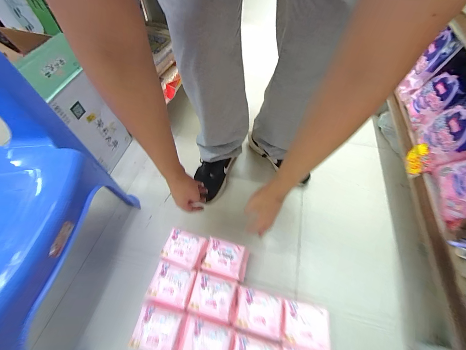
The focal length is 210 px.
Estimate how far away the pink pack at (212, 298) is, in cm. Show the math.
Edges: (191, 291), (234, 304)
Actual span ~ 10.6 cm
Span in the image = sqrt((234 - 191)**2 + (304 - 291)**2) = 45 px
Depth = focal length * actual span / span in the image = 210 * 10.6 / 45 = 49.5 cm
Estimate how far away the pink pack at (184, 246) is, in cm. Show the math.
Edges: (165, 242), (203, 255)
Actual span ~ 11.0 cm
Span in the image = sqrt((203 - 165)**2 + (255 - 242)**2) = 40 px
Depth = focal length * actual span / span in the image = 210 * 11.0 / 40 = 57.8 cm
